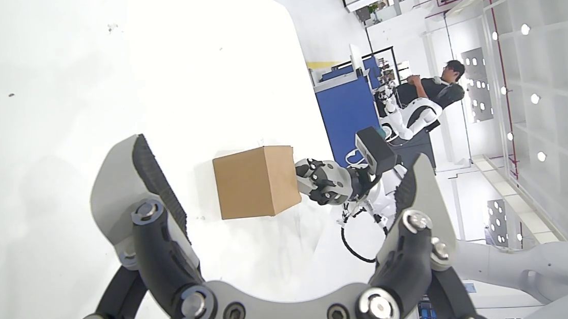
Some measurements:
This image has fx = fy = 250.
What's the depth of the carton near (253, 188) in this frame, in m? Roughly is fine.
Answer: 0.30 m
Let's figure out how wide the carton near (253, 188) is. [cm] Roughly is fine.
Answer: 11 cm
